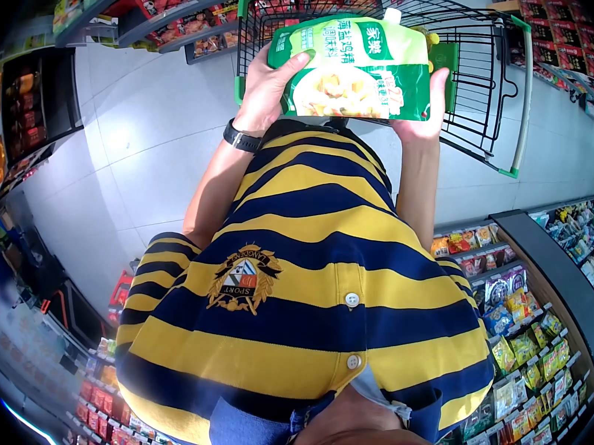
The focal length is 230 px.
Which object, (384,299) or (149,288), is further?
(149,288)

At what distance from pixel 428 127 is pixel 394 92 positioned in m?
0.062

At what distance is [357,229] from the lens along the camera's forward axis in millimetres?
219

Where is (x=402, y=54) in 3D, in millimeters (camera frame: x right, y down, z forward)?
(129, -209, 203)

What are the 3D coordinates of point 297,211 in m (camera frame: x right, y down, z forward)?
(0.001, -0.013, 0.278)

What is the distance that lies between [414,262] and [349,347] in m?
0.131

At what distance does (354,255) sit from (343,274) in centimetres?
2.5

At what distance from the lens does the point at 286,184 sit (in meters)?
0.274

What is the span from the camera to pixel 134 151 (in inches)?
50.55

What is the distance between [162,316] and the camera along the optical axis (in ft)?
0.527

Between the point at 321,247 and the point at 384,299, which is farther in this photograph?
the point at 321,247

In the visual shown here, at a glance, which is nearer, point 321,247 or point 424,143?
point 321,247

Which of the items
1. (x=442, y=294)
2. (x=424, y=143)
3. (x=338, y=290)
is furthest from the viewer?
(x=424, y=143)

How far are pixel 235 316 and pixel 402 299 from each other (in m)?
0.143

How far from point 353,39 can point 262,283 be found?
1.009ft

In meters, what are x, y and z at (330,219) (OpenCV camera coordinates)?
(0.033, -0.003, 0.223)

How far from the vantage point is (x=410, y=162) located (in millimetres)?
302

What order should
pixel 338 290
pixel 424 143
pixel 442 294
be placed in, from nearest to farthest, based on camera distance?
pixel 338 290 < pixel 442 294 < pixel 424 143

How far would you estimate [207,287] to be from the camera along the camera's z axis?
0.637 ft

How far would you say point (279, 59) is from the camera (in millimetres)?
259

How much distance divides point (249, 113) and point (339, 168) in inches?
5.67

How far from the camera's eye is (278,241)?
210 millimetres

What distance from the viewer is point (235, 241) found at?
221 mm
